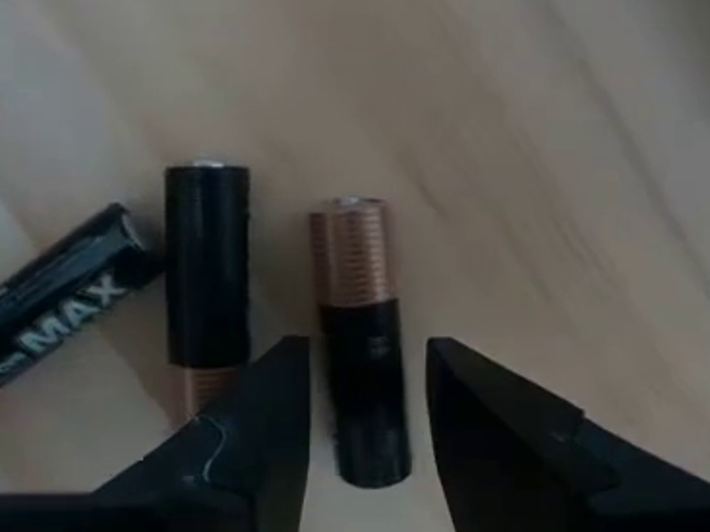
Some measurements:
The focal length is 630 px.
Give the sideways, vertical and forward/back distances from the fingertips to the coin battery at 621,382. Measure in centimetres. I can't tell, because I don't see any coin battery.
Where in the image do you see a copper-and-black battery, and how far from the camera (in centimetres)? 355,339, 10.9 cm
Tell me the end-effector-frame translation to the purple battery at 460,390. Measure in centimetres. I can't answer that: there isn't a purple battery in the photo.
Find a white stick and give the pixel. I can't find the white stick in this picture.
